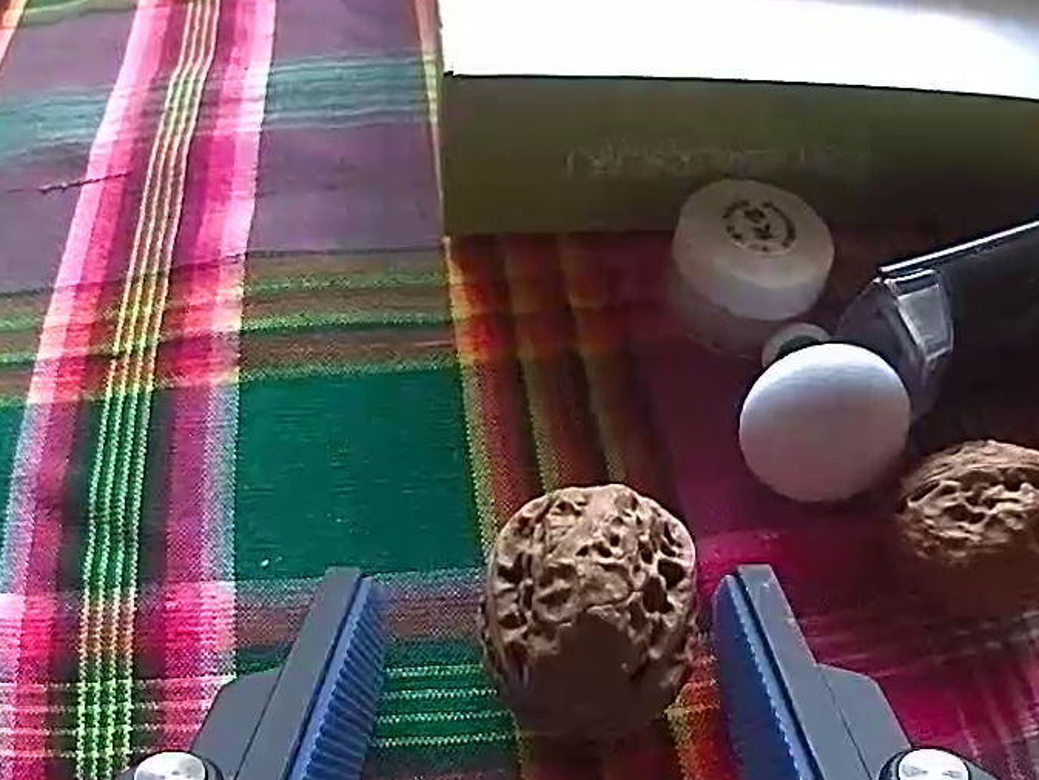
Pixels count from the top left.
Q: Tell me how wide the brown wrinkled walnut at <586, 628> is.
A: 25 millimeters
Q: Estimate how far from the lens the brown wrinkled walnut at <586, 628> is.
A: 100 millimeters
